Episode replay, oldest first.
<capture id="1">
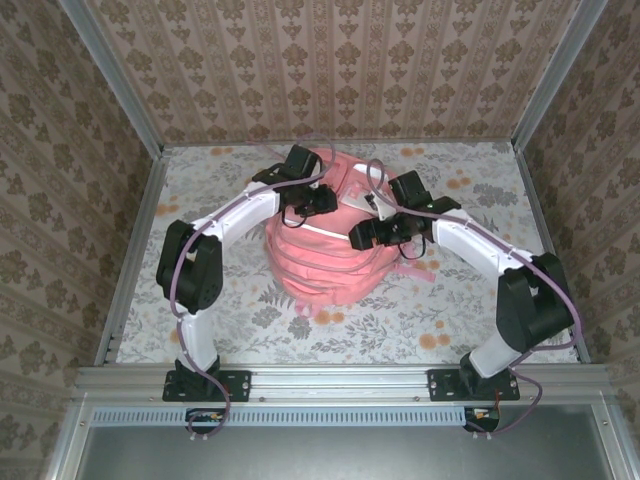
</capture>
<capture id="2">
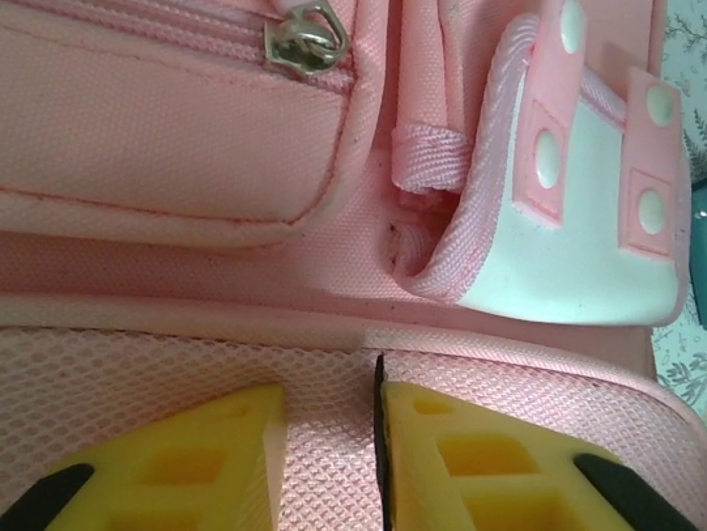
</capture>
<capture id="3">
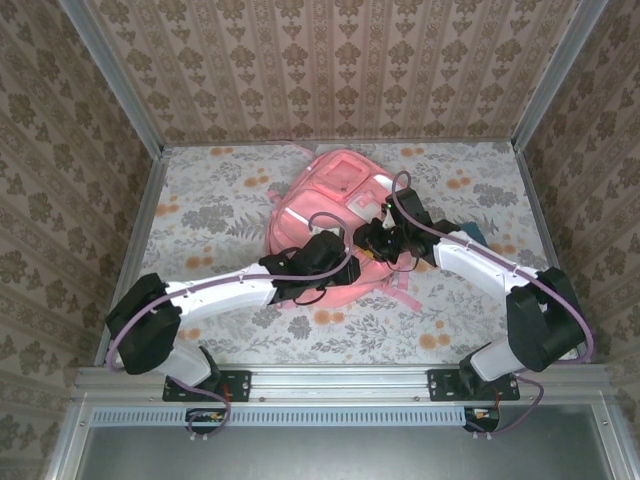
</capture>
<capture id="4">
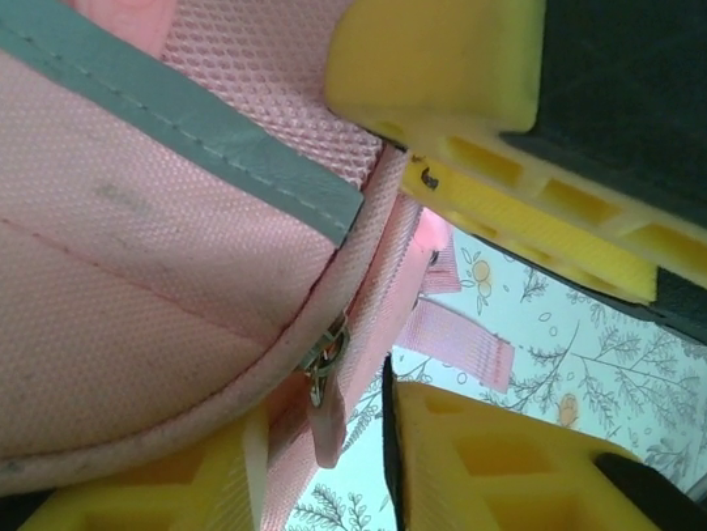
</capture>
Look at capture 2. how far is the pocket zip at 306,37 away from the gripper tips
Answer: 0.068 m
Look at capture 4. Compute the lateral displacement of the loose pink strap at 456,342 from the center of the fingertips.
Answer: right 0.066 m
